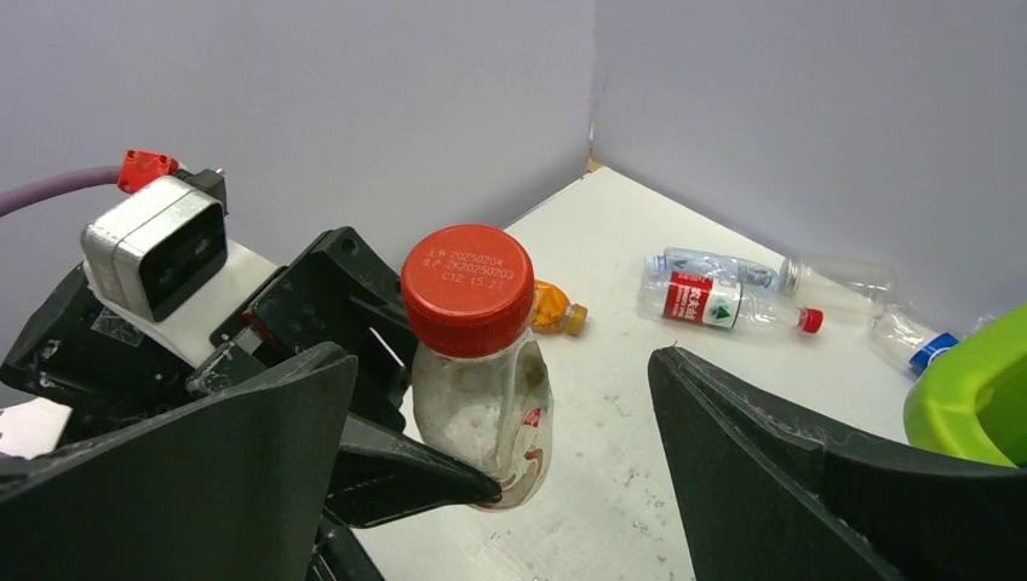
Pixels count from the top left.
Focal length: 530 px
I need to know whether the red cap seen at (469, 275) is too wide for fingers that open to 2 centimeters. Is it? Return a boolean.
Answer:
true
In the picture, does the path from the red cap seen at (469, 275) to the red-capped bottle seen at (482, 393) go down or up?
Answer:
down
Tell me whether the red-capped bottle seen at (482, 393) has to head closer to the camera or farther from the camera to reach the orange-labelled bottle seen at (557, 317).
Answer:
farther
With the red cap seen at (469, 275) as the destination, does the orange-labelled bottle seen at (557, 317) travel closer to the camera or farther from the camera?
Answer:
closer
